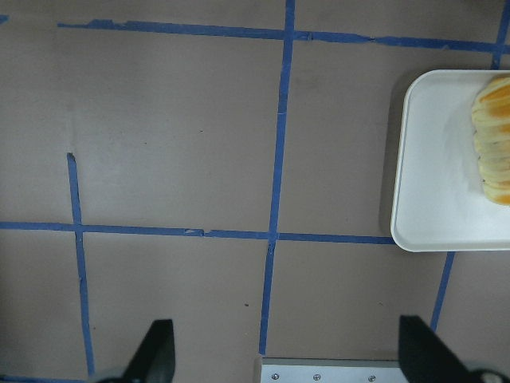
What side-to-side motion aligns the claw with the bread seen at (491,107) (inches)?
9.4 inches to the right
how far away is the bread seen at (491,107) from the camera in this shot
In inches, please.
About 15.6 inches
